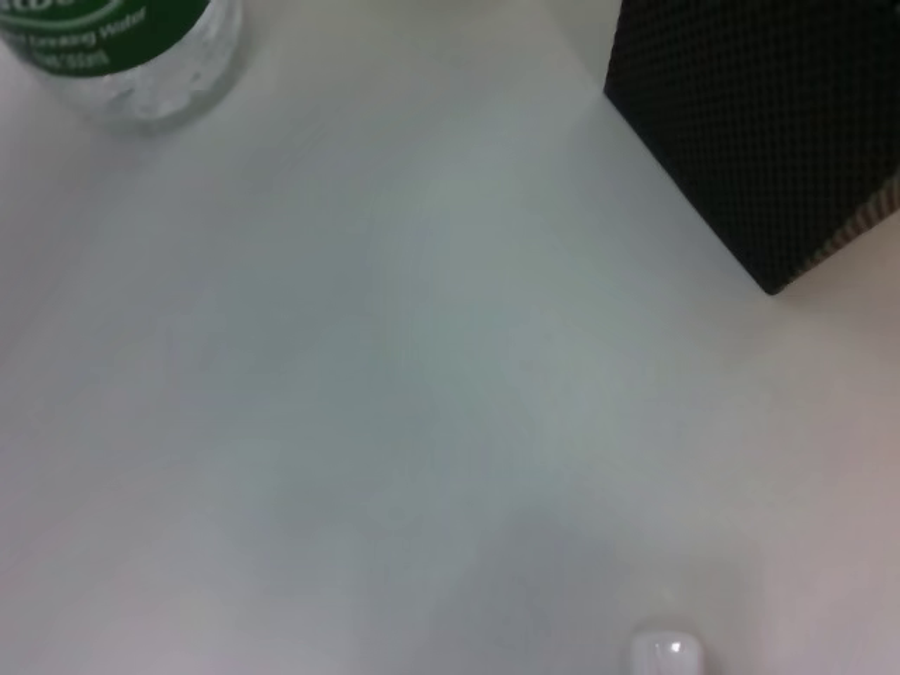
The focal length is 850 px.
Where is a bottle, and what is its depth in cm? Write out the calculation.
Position in the image: (132, 62)
Edges: (30, 64), (229, 64)
Size in the image = 229 - 30 = 199 px
Actual size ≈ 4.8 cm
Distance = focal length * actual size / size in the image = 850 * 4.8 / 199 = 20.5 cm
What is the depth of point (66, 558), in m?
0.20
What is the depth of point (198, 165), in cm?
23.1
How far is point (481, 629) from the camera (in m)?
0.20
